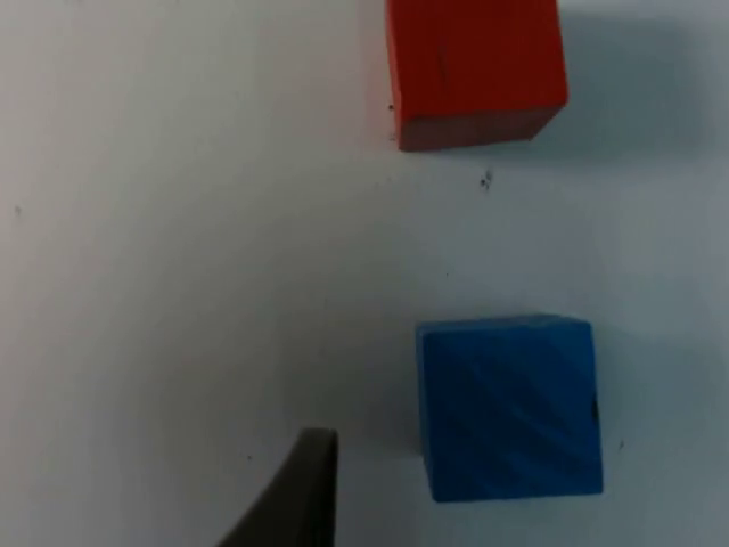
> Locate a blue cube with one point.
<508, 408>
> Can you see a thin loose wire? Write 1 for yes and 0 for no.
0
> What is the true 3D distance from point <706, 304> to point <252, 212>? Round it.
Approx. 17 cm
